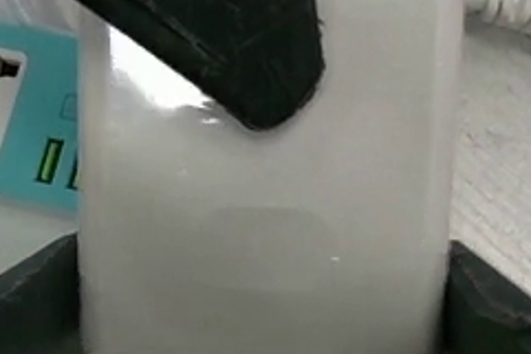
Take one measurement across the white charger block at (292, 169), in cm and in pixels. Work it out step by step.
Physical span ≈ 5.2 cm
Edges: (82, 163), (450, 175)
Span in pixels = √((450 − 82)² + (175 − 163)²) = 368 px
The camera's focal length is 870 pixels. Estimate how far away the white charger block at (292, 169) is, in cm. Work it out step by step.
Distance from the camera = focal length × physical span ÷ span in pixels = 870 × 5.2 ÷ 368 = 12.3 cm
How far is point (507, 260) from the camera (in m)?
0.247
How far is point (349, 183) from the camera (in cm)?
12.1
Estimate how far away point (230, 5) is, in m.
0.111
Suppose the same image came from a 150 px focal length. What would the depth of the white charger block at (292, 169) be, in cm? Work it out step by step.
Distance from the camera = focal length × physical span ÷ span in pixels = 150 × 5.2 ÷ 368 = 2.1 cm
